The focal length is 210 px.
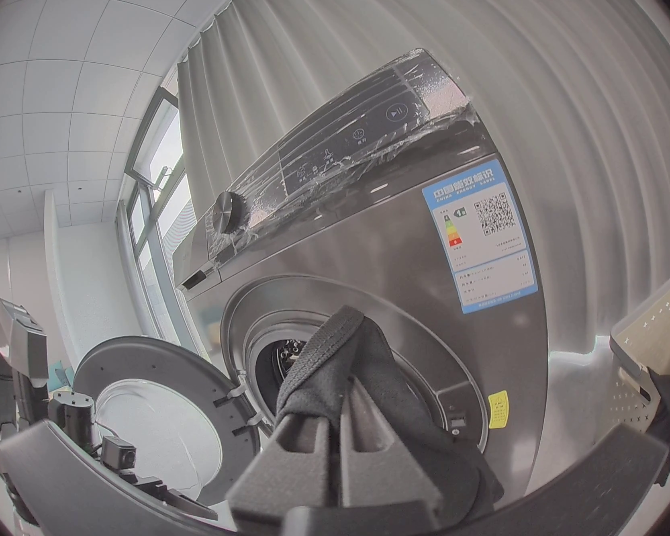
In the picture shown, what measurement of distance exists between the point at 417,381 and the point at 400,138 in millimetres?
228

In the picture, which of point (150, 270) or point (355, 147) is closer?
point (355, 147)

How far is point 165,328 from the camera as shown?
2484 millimetres

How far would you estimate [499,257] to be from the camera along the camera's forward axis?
5.23 inches

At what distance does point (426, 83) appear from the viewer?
121 millimetres

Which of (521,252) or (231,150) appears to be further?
(231,150)

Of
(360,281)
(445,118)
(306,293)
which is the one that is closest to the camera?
(445,118)

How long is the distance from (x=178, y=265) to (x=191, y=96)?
1.550m

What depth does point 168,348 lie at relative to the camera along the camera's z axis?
0.318 metres

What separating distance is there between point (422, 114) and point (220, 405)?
52.8 cm

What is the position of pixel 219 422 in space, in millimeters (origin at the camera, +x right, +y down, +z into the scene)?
(-229, 315, 328)

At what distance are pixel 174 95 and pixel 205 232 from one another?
223.9 centimetres

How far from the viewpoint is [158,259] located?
86.84 inches

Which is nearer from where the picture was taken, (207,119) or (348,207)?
(348,207)

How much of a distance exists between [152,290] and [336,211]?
3619 mm

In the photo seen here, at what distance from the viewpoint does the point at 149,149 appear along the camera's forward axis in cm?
178.3

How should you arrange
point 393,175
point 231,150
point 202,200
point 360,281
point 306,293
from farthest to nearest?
1. point 202,200
2. point 231,150
3. point 306,293
4. point 360,281
5. point 393,175

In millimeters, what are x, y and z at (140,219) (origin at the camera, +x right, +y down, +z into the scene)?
(-2809, -683, 2268)

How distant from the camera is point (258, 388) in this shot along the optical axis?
0.360 m

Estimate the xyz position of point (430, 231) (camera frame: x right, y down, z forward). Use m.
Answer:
(0.076, -0.029, 0.155)

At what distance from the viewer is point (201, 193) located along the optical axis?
41.98 inches

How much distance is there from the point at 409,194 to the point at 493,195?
64mm

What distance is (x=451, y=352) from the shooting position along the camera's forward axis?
167 mm
